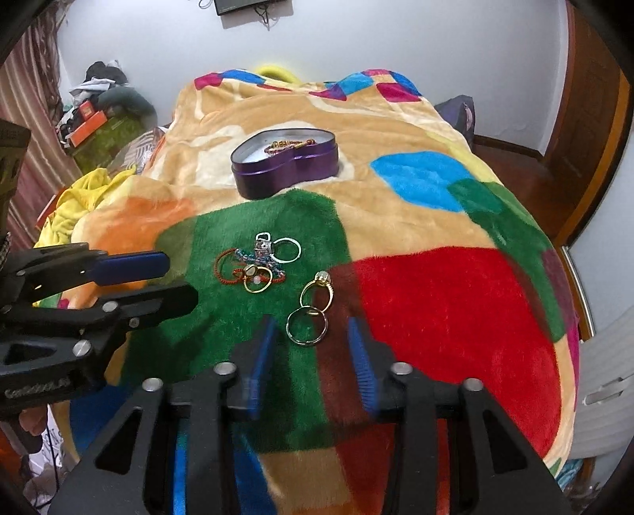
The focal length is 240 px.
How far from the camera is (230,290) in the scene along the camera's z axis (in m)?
0.145

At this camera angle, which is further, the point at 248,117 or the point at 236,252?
the point at 248,117

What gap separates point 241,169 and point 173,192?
4.01 inches

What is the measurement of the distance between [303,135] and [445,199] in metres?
0.158

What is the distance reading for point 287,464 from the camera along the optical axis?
0.269ft

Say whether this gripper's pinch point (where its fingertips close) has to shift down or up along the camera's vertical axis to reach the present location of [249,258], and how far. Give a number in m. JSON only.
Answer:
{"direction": "up", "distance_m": 0.039}

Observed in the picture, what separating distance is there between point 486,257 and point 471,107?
1402 millimetres

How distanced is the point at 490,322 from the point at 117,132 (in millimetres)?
1939

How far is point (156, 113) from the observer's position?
129.1 centimetres

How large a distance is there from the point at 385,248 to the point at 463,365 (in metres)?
0.082

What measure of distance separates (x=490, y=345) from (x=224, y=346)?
14.4 centimetres

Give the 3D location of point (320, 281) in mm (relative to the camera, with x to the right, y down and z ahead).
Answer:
(6, 11, 139)

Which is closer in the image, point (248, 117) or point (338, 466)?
point (338, 466)

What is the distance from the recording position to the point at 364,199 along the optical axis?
0.180 meters

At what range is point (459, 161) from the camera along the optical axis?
213mm

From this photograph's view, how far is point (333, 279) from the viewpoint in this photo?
0.461 ft

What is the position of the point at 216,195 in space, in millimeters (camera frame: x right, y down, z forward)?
(-89, -65, 218)

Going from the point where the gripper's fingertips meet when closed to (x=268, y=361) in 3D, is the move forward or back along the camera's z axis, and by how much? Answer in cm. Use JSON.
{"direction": "back", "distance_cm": 3.9}

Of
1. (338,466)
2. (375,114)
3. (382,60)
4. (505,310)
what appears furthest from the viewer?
(382,60)

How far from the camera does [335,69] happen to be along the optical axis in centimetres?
109.0

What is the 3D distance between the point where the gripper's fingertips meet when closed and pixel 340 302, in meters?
0.022

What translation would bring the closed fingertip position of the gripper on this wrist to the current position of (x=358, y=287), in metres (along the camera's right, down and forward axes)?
(0.026, -0.023, 0.005)

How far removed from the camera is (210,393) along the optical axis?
0.209 feet

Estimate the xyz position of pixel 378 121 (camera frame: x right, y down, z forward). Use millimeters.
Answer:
(94, -190, 283)

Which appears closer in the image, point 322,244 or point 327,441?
point 327,441

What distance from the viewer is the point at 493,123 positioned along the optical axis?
1137mm

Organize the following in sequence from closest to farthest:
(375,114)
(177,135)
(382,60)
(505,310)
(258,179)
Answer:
(505,310) → (258,179) → (375,114) → (177,135) → (382,60)
